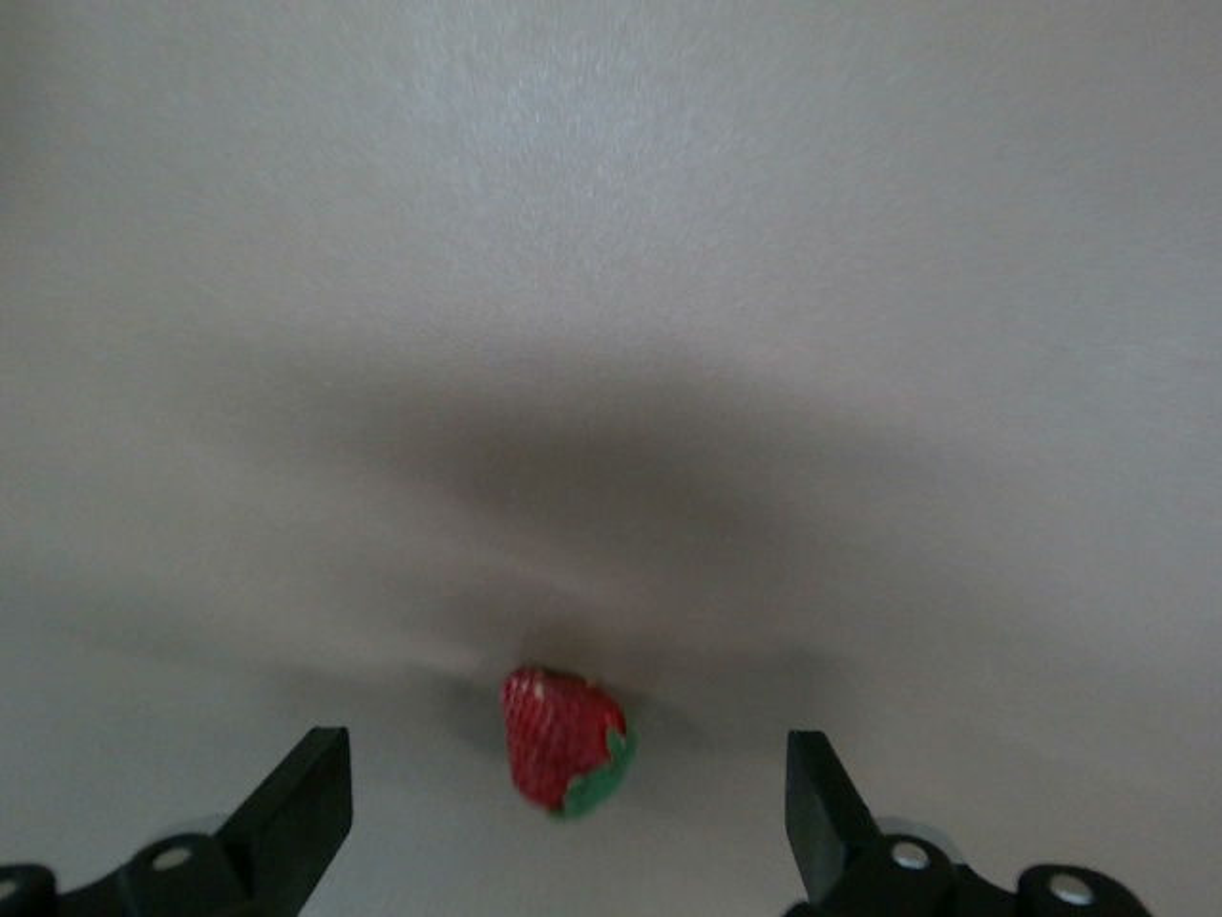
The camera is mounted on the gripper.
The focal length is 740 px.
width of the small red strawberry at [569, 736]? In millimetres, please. 30 millimetres
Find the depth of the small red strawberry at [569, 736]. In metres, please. 0.178 metres
